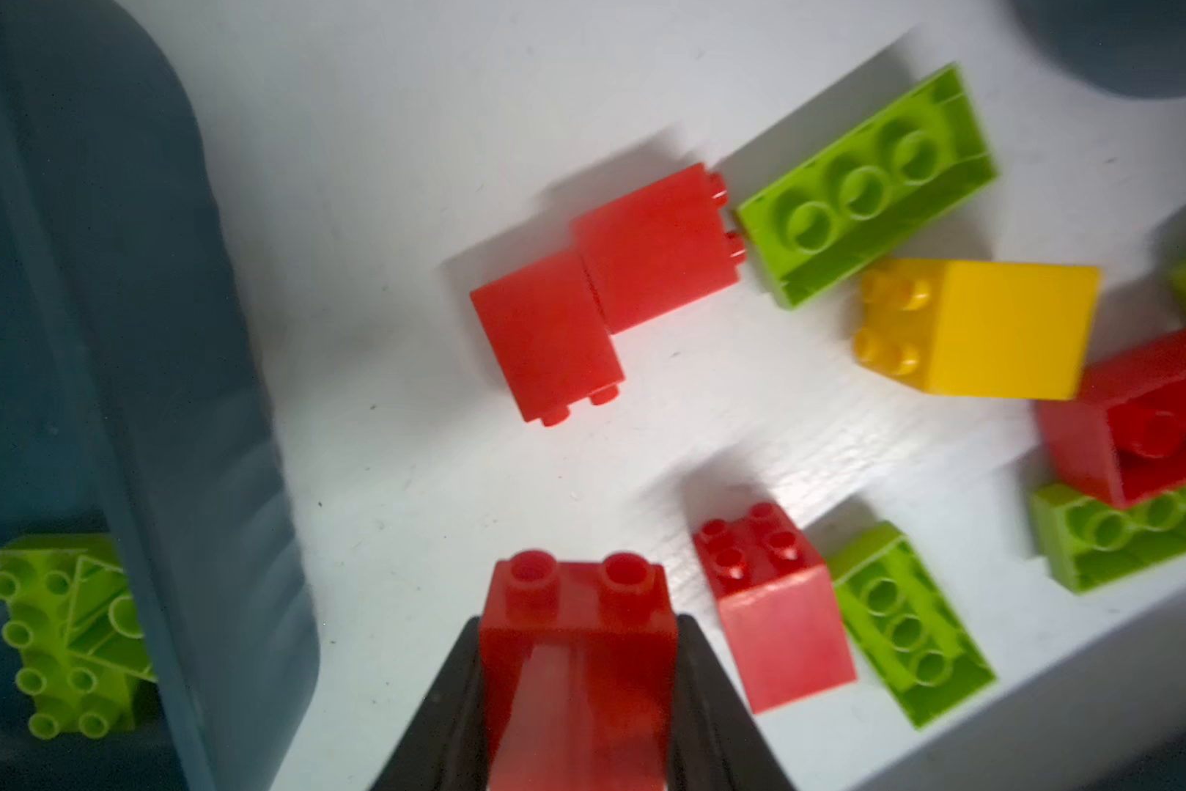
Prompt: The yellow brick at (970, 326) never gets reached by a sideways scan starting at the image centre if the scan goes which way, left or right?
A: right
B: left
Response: B

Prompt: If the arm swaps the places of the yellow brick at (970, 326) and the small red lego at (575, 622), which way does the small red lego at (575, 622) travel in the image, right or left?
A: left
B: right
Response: B

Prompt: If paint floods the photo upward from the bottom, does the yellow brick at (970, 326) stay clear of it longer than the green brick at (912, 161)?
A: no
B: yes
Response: A

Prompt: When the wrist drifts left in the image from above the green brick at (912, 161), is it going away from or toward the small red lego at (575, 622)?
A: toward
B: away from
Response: A

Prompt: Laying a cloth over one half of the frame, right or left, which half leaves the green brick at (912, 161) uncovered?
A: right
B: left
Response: B

